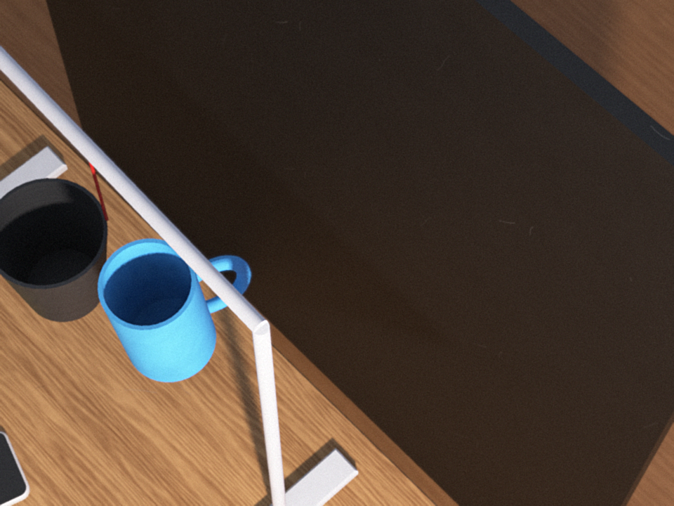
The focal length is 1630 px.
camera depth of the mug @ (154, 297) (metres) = 1.18
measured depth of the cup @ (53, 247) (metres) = 1.29
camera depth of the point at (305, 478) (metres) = 1.47
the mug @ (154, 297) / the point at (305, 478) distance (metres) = 0.35
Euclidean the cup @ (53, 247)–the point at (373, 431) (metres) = 1.12
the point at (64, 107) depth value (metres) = 2.58
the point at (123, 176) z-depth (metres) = 1.09
